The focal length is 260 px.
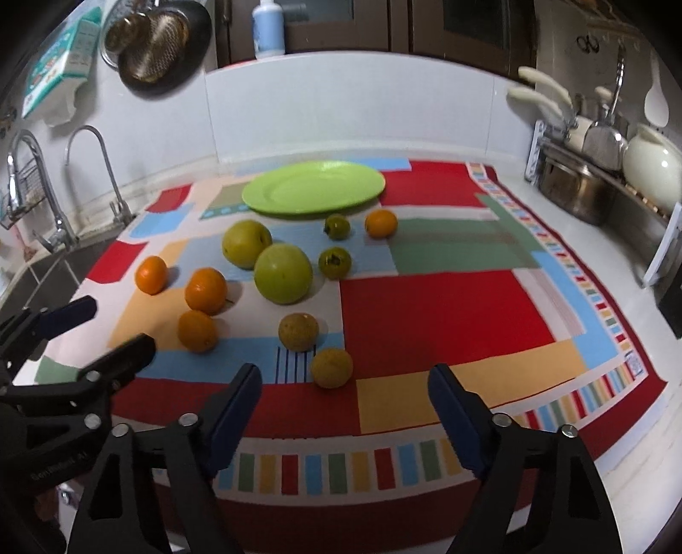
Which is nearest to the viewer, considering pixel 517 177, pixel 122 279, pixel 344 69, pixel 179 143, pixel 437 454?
pixel 437 454

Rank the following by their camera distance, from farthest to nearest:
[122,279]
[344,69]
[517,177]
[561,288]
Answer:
[517,177] → [344,69] → [122,279] → [561,288]

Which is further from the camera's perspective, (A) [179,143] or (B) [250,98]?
(A) [179,143]

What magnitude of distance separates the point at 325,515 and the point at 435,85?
2.050ft

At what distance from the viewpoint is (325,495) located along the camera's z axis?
112 millimetres

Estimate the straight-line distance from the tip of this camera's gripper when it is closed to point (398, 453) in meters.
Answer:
0.063

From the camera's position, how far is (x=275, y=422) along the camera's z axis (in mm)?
145

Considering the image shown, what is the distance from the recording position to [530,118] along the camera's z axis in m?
0.399

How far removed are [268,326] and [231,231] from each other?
0.341 ft

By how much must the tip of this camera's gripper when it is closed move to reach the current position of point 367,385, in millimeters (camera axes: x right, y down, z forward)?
(14, 24, 34)

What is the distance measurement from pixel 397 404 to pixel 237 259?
7.38 inches

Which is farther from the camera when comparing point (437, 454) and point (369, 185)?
point (369, 185)

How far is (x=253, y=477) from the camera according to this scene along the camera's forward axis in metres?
0.118

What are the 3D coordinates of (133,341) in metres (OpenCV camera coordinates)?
(-0.109, 0.025, 0.101)

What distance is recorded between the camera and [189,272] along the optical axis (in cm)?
25.5

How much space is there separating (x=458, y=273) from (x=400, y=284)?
0.211ft

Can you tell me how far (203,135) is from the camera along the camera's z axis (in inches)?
16.05

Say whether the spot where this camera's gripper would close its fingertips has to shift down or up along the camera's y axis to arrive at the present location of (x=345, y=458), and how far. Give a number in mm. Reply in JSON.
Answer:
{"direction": "down", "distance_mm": 58}

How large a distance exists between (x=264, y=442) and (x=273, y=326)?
0.302 feet

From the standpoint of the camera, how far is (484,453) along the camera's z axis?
0.186ft

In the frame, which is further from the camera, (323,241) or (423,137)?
(423,137)

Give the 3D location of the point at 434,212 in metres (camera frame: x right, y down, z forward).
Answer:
(0.124, -0.111, 0.335)

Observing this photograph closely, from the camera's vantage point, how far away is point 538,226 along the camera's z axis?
1.060ft

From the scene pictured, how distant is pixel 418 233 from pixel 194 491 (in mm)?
305

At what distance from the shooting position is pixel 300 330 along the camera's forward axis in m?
0.171

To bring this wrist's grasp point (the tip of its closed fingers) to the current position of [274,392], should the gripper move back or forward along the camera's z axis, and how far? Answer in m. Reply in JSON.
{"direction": "forward", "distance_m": 0.031}

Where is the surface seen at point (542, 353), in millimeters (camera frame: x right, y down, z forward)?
(164, 50, 168)
